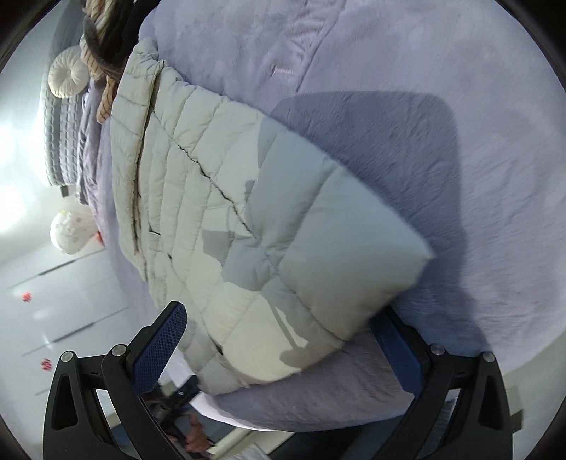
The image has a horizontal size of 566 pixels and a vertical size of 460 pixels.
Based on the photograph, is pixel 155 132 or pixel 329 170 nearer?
pixel 329 170

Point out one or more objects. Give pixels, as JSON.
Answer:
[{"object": "round cushion", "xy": [67, 73]}]

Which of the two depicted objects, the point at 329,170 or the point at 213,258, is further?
the point at 213,258

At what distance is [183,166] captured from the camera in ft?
0.598

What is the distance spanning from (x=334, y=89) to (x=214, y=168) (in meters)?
0.104

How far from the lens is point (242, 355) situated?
17.5cm

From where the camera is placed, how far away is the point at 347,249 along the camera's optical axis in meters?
0.086

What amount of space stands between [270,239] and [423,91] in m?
0.114

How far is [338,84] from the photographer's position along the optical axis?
0.312 ft

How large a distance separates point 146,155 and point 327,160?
0.832ft

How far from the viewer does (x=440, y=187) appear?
0.247 feet

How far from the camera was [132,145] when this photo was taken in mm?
233

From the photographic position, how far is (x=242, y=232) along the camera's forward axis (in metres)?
0.141

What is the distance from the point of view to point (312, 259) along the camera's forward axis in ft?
0.325

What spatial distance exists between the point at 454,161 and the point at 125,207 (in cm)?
43.5

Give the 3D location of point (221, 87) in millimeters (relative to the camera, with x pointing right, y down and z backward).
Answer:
(-50, -134, -151)

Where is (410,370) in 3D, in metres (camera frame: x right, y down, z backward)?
(0.050, 0.048, -0.060)

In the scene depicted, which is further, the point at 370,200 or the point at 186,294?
the point at 186,294
